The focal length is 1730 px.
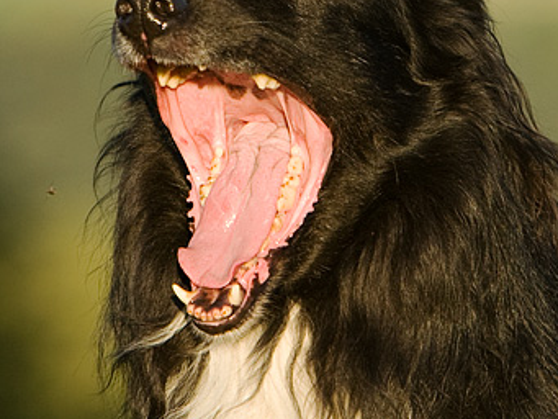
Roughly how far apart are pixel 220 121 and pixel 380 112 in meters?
0.48

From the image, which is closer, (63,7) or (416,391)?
(416,391)

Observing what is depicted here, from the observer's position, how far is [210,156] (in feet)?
13.5

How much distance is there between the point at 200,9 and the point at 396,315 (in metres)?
0.80

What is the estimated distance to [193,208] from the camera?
4.00 m

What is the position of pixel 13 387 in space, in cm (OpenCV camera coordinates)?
(-262, 176, 1703)

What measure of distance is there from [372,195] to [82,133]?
12.2 meters

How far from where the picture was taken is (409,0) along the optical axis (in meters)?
3.96

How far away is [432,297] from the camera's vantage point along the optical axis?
371cm

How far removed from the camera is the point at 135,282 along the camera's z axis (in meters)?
4.02

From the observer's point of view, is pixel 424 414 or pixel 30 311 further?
pixel 30 311

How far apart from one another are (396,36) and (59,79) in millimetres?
12729

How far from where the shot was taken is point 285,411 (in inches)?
148

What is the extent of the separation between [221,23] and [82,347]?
13831mm

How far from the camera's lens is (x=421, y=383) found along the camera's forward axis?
3.67m

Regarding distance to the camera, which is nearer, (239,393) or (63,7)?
(239,393)

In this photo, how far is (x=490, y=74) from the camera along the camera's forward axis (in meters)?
3.88

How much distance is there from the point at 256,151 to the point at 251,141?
4 centimetres

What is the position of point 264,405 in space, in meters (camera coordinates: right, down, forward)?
(-0.03, 0.42, 3.77)

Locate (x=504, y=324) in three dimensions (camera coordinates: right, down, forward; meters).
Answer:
(0.47, 0.24, 3.68)

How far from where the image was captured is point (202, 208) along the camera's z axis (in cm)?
398
